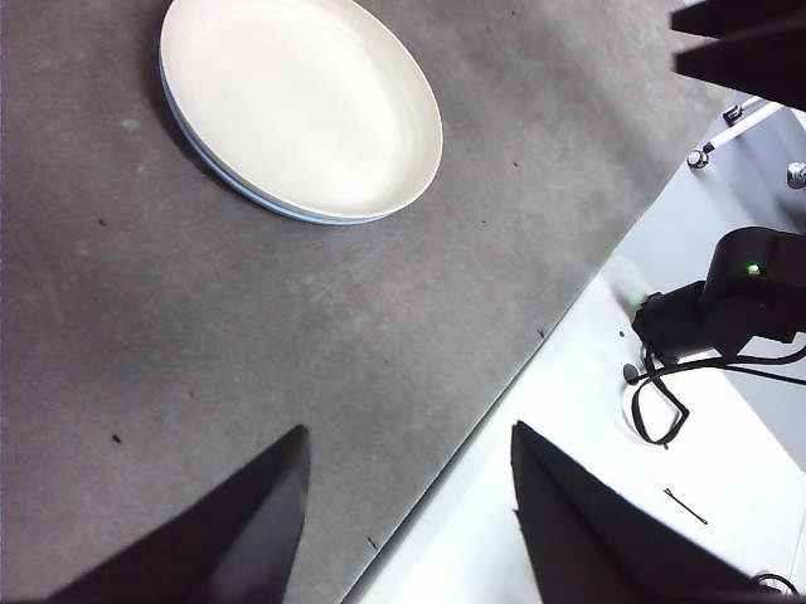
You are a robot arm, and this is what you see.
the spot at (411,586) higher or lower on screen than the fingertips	lower
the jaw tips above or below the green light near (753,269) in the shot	below
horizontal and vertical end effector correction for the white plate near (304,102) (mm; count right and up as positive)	-81, +62
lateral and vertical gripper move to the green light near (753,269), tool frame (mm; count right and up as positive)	+265, -62
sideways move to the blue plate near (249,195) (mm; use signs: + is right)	-105
